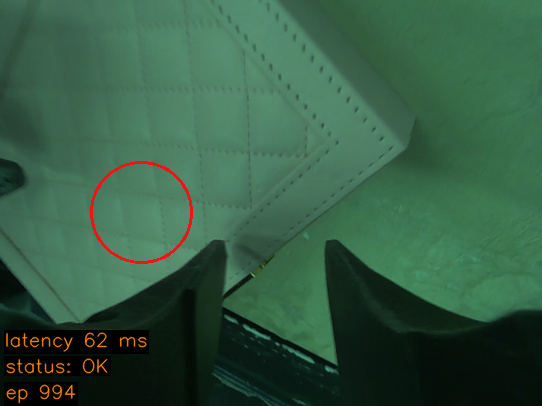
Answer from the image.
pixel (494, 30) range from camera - 18.7 cm
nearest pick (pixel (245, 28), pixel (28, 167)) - pixel (245, 28)
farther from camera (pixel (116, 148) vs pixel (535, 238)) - pixel (535, 238)
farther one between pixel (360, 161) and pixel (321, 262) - pixel (321, 262)
